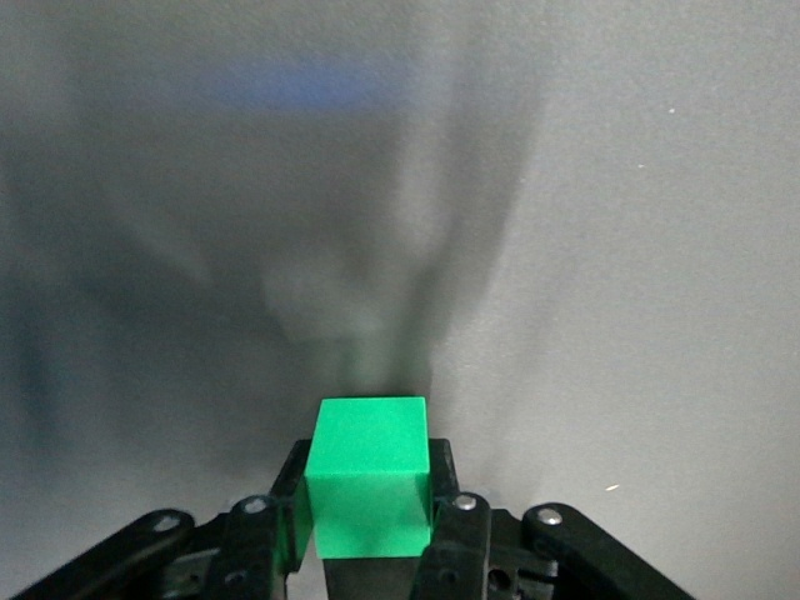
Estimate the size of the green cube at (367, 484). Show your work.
True span ≈ 4.6 cm
Edges: (365, 399), (370, 556)
Span in pixels = √((370 - 365)² + (556 - 399)²) = 157 px
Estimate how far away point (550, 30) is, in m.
0.12
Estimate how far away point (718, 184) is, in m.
0.14
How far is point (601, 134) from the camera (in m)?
0.13
